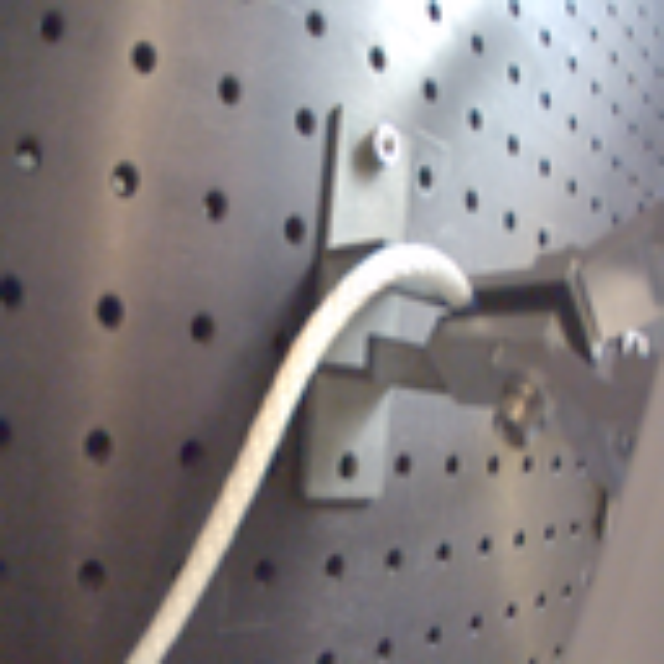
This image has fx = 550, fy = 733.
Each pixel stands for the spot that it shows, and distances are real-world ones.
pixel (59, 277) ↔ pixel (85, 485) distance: 37mm.
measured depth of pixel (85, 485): 118mm.
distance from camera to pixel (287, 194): 149mm.
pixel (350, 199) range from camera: 158mm.
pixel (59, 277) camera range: 114mm.
